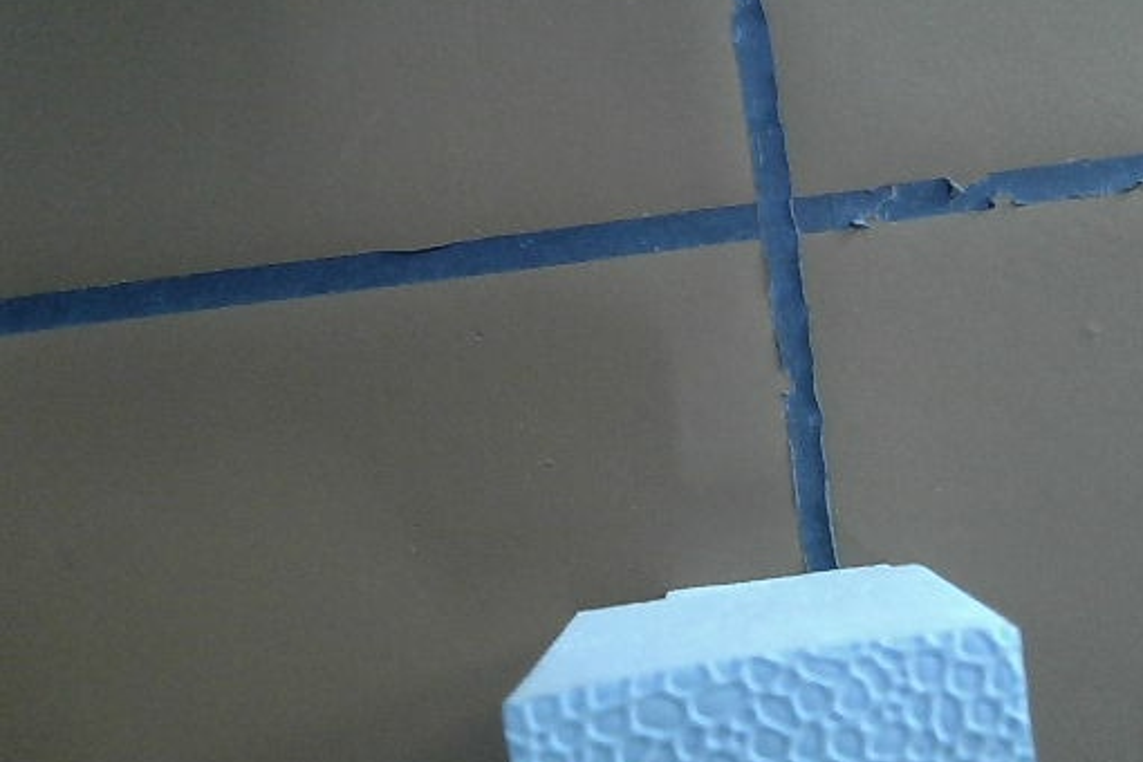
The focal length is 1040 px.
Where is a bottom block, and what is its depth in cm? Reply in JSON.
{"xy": [810, 736], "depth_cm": 15.8}
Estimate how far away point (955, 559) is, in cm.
28.0
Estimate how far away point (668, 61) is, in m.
0.28
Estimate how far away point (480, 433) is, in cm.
27.9
